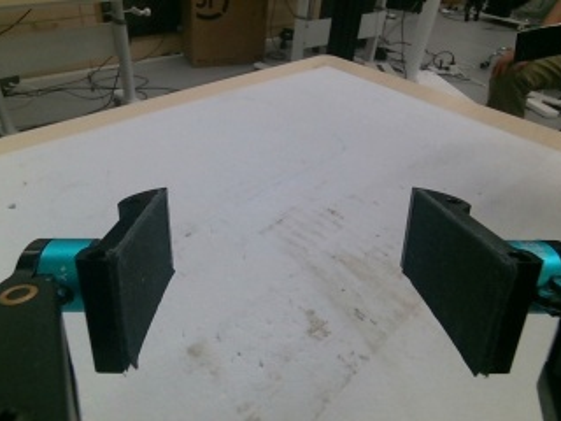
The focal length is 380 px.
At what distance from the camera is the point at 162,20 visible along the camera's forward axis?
2562mm

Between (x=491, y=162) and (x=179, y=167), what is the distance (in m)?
0.338

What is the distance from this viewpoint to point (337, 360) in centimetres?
22.4

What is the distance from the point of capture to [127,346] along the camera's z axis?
74 millimetres

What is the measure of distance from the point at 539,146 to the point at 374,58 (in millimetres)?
2539

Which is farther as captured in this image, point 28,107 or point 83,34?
point 28,107

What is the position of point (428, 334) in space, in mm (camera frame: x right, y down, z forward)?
(93, 78, 245)

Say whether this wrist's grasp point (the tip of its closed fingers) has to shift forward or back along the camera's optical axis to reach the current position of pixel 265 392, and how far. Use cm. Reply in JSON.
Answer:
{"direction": "forward", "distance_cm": 9.2}

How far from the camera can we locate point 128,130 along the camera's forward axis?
0.416m

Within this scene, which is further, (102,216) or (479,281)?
(102,216)

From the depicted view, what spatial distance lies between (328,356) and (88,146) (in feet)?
1.037

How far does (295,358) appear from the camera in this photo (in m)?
0.221

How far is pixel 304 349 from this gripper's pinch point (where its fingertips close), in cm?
14.1

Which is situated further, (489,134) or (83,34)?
(83,34)

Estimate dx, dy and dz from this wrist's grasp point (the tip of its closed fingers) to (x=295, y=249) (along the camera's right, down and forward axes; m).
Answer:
(0.009, 0.028, 0.181)

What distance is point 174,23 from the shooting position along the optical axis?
2.629 metres

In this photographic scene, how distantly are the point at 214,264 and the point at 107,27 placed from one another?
1.852 meters

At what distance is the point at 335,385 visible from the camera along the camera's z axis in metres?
0.212

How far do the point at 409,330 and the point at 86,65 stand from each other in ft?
8.799

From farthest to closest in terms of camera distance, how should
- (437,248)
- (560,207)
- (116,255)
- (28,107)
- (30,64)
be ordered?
(28,107) → (30,64) → (560,207) → (437,248) → (116,255)

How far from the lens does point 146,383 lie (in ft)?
0.656

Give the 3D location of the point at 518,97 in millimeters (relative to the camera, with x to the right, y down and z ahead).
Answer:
(944, -451, 1575)

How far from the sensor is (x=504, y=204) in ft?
1.215

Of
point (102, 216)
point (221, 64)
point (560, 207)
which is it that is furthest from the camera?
point (221, 64)

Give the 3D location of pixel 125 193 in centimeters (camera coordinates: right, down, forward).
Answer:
(-13.7, -1.5, 32.6)

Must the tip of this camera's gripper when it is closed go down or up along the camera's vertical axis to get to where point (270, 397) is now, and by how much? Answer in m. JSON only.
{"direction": "down", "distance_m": 0.098}

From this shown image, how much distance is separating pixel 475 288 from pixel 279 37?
10.851 ft
